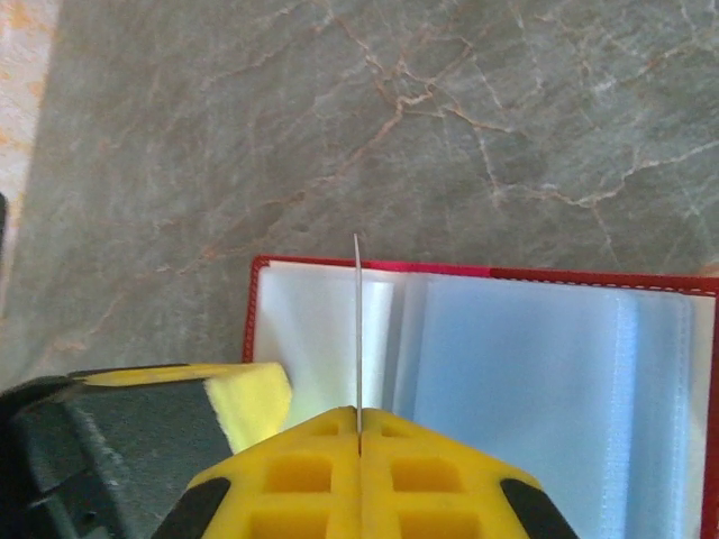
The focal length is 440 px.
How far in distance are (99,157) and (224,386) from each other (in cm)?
28.2

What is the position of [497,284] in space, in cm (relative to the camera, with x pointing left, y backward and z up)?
(-3.8, -12.6, -0.5)

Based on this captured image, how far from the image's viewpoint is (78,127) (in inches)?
14.54

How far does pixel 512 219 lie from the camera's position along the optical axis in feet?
0.42

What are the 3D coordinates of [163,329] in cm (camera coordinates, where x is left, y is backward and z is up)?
(10.9, -23.7, -3.5)

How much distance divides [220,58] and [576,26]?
0.622 feet

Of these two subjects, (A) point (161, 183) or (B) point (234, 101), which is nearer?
(B) point (234, 101)

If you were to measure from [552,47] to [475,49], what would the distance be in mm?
25

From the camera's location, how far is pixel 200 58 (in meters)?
0.26

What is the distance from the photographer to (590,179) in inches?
4.62

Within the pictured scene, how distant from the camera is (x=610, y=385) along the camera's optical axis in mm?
104

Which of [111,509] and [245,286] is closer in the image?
[111,509]

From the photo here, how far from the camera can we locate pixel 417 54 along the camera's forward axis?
16.0 cm

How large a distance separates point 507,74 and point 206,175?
6.37 inches

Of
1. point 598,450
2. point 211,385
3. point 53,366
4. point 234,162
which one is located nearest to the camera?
point 598,450

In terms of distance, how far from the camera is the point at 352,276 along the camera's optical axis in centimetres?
15.8

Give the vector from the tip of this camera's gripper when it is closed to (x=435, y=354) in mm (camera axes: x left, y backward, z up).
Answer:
(-21, -41, 8)

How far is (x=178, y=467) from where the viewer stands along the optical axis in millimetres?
119

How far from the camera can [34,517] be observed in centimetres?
10.8

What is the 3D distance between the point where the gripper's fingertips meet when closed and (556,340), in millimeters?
55

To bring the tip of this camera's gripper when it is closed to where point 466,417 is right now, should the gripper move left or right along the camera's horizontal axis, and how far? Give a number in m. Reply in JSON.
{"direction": "right", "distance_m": 0.029}

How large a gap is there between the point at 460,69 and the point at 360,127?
0.04 meters

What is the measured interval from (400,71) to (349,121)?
2.7 centimetres

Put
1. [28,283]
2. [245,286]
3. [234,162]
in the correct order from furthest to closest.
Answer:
[28,283], [234,162], [245,286]

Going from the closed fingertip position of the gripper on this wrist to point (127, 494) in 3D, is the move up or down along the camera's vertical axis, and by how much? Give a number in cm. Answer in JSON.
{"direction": "down", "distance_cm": 2.4}

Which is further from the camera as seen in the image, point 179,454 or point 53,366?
point 53,366

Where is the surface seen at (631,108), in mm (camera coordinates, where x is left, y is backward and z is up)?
(-70, -114, 41)
